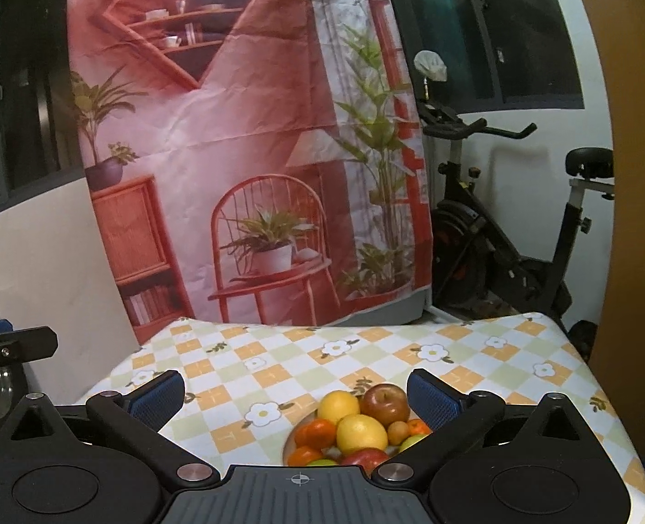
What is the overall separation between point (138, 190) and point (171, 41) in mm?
496

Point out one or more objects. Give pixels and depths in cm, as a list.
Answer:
- red apple (387, 402): 37.8 cm
- table (472, 361): 50.9 cm
- exercise bike (504, 263): 108.9 cm
- pale plate (288, 442): 37.7 cm
- hanging pink backdrop (242, 131): 101.2 cm

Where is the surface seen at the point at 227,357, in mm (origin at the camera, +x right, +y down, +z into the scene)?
(-187, 187, 637)

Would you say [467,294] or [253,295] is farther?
[467,294]

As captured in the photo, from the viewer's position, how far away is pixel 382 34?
3.781ft

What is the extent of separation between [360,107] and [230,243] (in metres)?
0.687

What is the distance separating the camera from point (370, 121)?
3.971 feet

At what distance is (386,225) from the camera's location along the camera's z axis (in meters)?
1.336

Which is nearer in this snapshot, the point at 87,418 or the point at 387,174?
the point at 87,418

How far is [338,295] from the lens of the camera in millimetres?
1298

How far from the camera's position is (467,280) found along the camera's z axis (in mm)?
1423

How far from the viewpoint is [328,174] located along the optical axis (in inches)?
46.52

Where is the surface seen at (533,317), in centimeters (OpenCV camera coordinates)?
(43.8, 10.3, 60.2)

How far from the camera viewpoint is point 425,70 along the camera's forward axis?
5.135 ft

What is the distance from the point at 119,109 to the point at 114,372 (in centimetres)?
74.9

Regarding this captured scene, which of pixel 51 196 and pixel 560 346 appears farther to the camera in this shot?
pixel 51 196

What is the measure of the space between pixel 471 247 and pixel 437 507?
1439 millimetres

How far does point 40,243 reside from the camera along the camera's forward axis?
3.286 ft
